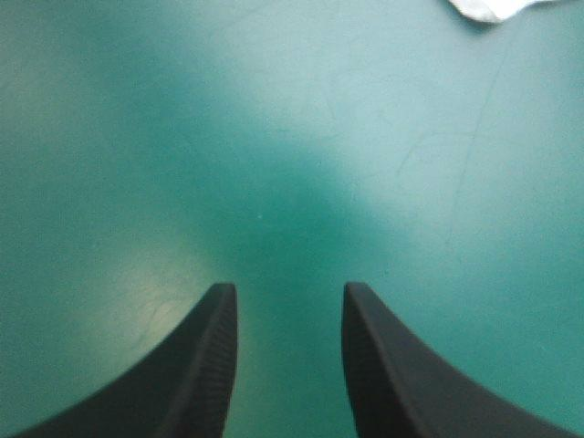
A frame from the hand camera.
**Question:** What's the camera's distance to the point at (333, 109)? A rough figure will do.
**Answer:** 223mm.

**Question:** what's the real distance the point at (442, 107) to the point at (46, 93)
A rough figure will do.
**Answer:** 197mm.

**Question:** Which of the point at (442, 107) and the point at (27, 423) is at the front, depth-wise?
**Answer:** The point at (442, 107).

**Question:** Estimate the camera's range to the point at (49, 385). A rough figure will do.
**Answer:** 250mm.

